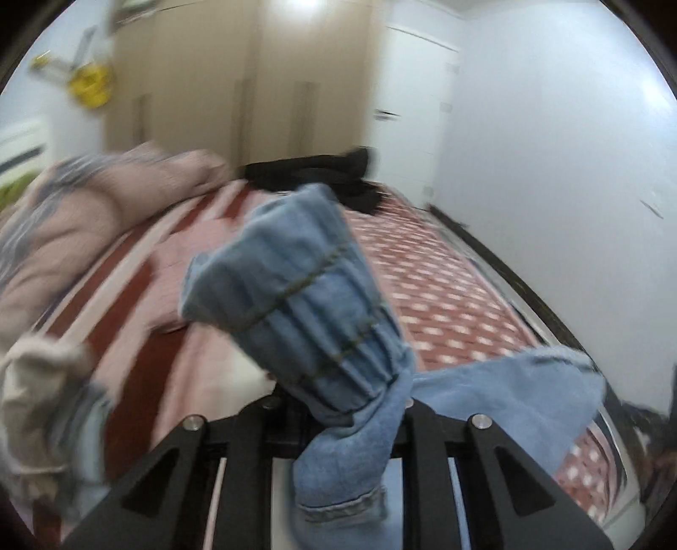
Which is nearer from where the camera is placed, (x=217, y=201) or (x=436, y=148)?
(x=217, y=201)

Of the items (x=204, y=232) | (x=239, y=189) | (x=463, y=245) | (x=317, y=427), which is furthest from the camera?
(x=463, y=245)

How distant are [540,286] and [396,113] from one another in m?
2.064

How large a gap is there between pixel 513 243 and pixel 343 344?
2091 mm

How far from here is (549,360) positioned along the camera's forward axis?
0.334 m

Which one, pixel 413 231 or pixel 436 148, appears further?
pixel 436 148

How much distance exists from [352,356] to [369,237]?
0.637 m

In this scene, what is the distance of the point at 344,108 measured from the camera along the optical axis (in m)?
1.593

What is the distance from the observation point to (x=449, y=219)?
241.1 centimetres

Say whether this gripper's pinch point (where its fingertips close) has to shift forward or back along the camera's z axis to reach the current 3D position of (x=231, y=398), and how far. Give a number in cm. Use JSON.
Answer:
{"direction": "forward", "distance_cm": 14.0}

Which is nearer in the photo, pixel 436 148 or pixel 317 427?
pixel 317 427

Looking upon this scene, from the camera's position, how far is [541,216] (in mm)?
1333

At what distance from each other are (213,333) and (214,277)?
0.340m

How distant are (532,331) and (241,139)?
195.0 cm

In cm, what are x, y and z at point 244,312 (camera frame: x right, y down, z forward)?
(-2.2, 0.7, 5.9)

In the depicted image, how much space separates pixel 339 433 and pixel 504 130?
7.821ft

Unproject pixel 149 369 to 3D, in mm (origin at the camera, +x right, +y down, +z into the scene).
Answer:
(-254, 114, 272)

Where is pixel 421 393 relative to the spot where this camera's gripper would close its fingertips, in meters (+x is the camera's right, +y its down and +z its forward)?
(0.104, 0.098, 0.156)

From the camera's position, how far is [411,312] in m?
0.438

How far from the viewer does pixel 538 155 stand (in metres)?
1.248

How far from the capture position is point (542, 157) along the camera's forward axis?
1215 mm

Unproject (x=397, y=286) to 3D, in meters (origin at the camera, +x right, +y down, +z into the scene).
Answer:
(0.120, 0.002, 0.500)

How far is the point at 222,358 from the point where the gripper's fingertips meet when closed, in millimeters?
251

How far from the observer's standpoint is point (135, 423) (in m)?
0.203

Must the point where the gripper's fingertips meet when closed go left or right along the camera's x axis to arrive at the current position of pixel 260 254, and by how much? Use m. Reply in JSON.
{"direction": "left", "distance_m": 0.018}

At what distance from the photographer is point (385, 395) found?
0.070 meters

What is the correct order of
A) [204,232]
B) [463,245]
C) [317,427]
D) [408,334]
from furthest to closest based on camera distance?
[463,245] → [204,232] → [408,334] → [317,427]
